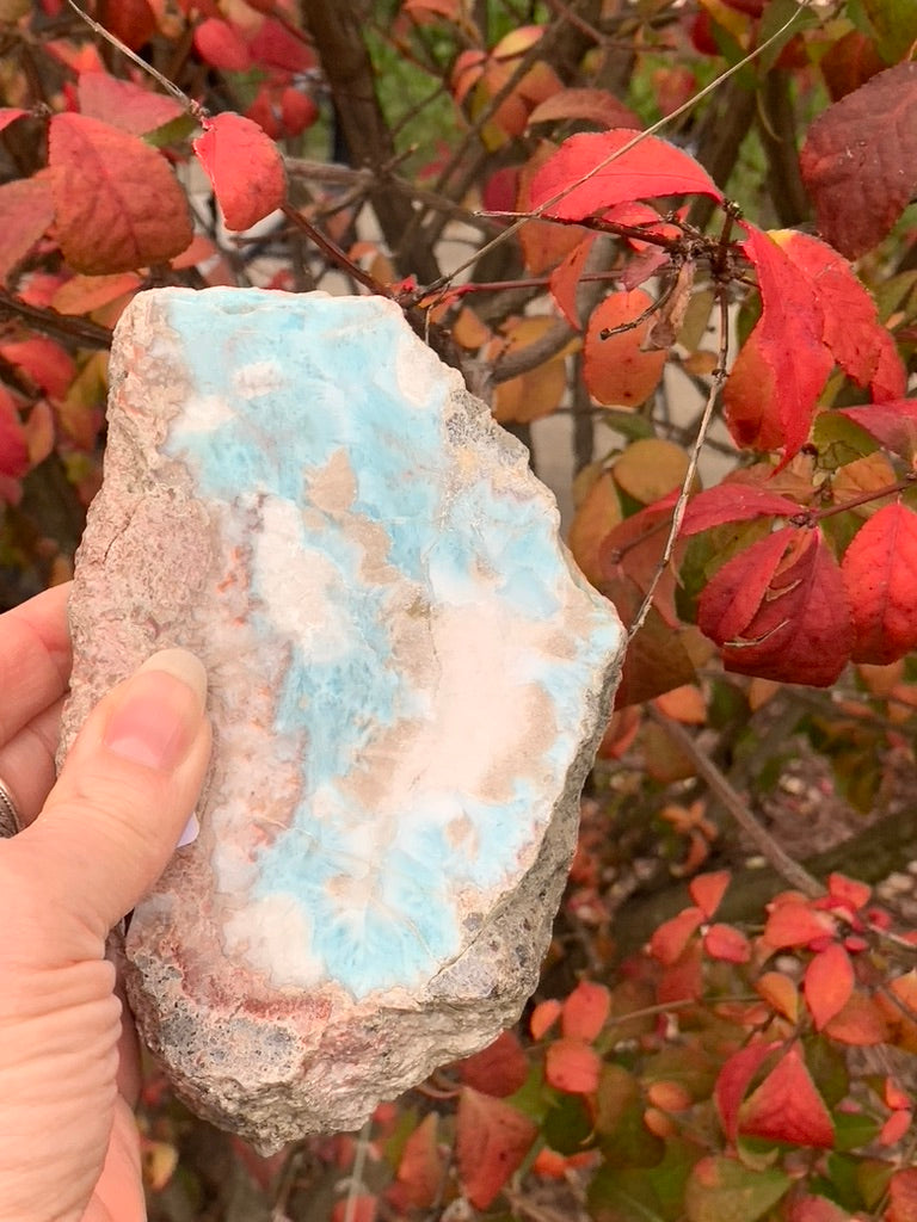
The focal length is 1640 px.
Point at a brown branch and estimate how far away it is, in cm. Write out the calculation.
Location: (739, 807)
Opposite edges: (648, 704), (814, 898)
Size in the image = √((814 − 648)² + (898 − 704)²) = 255 px
Physical size ≈ 7.2 cm
Depth = focal length × physical size ÷ size in the image = 1640 × 7.2 ÷ 255 = 46.3 cm
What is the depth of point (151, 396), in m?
0.333
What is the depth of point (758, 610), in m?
0.335
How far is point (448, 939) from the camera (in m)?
0.332
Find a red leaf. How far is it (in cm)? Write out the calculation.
Location: (781, 322)
Opposite edges: (767, 235), (799, 450)
Size in the image = √((799 − 767)² + (450 − 235)²) = 217 px
Physical size ≈ 3.9 cm
Depth = focal length × physical size ÷ size in the image = 1640 × 3.9 ÷ 217 = 29.5 cm
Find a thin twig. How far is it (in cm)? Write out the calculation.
Location: (691, 470)
Opposite edges: (632, 640), (725, 295)
Size in the image = √((725 − 632)² + (640 − 295)²) = 357 px
Physical size ≈ 6.9 cm
Depth = focal length × physical size ÷ size in the image = 1640 × 6.9 ÷ 357 = 31.7 cm
